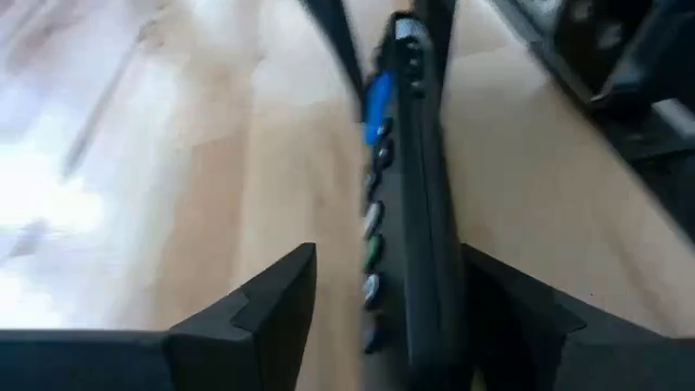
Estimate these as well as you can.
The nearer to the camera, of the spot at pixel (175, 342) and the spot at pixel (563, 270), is the spot at pixel (175, 342).
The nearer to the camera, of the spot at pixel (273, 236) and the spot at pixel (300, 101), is the spot at pixel (273, 236).
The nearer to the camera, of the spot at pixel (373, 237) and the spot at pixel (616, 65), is the spot at pixel (373, 237).
